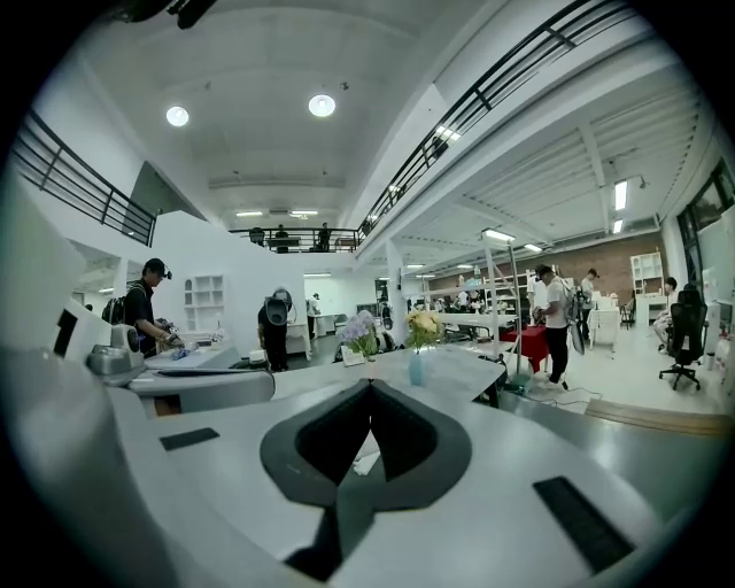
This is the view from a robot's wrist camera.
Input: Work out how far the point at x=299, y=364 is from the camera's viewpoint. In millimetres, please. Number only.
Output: 3058
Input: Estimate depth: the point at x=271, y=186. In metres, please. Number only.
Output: 5.495
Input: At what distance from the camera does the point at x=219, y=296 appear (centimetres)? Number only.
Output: 287.3
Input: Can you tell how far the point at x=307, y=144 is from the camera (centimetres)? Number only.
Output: 411.5
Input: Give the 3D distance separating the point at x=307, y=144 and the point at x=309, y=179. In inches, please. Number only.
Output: 67.2
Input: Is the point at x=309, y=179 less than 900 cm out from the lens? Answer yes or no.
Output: yes
